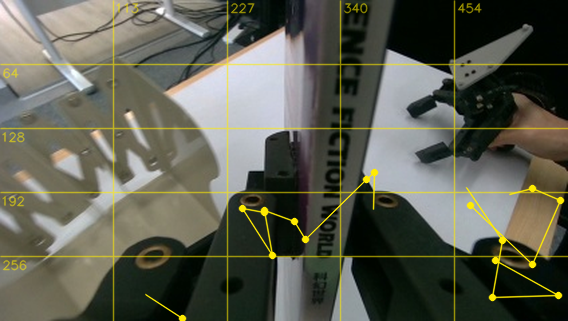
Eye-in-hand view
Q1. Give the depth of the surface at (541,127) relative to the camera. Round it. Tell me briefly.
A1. Approximately 36 cm.

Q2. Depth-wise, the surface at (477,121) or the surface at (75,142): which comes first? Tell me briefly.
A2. The surface at (75,142), it seems.

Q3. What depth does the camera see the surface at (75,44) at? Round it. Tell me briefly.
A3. 182 cm.

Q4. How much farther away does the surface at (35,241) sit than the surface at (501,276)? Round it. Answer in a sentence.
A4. It's 24 cm deeper.

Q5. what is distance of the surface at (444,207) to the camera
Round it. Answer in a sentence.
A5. I'd estimate 37 cm.

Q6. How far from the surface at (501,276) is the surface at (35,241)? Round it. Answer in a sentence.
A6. It's about 38 cm.

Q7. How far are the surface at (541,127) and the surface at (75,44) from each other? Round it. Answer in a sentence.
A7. It's about 230 cm.

